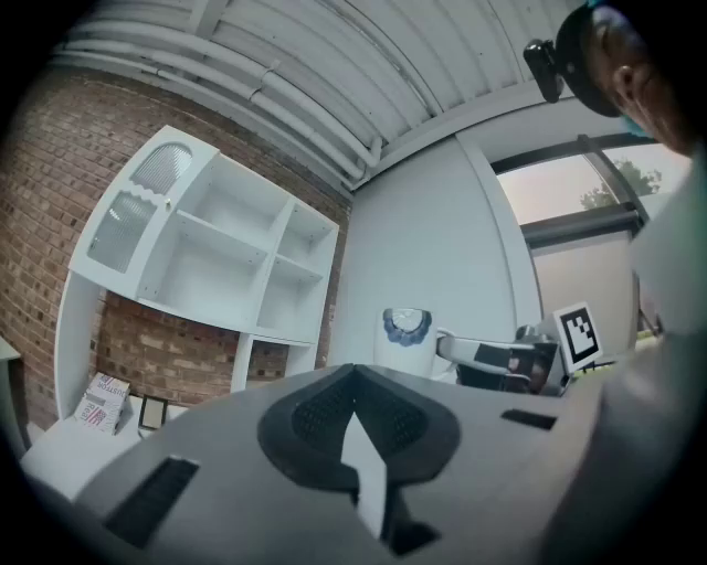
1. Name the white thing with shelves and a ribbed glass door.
A cabinet
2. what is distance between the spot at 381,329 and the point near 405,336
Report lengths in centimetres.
3.1cm
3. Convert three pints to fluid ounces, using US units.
Three US pints equal 48 US fluid ounces.
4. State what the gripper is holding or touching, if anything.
The gripper does not appear to be holding any object.
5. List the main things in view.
White cabinet, brick wall, pipes, window, gripper, person
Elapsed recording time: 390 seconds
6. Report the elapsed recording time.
390 seconds
